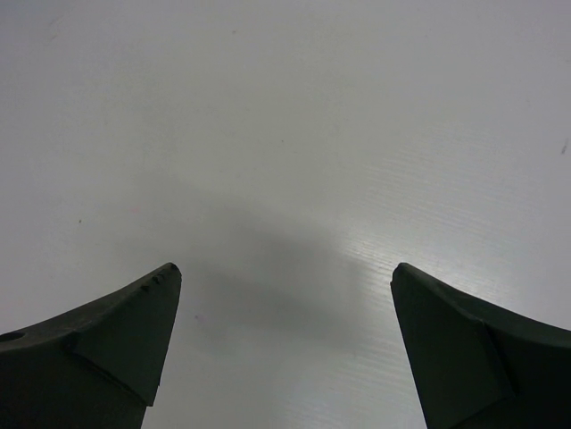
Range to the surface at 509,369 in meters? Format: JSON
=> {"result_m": 0.070}
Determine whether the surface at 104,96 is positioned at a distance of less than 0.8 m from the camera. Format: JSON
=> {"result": true}
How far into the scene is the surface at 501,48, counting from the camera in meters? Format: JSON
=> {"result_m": 0.291}
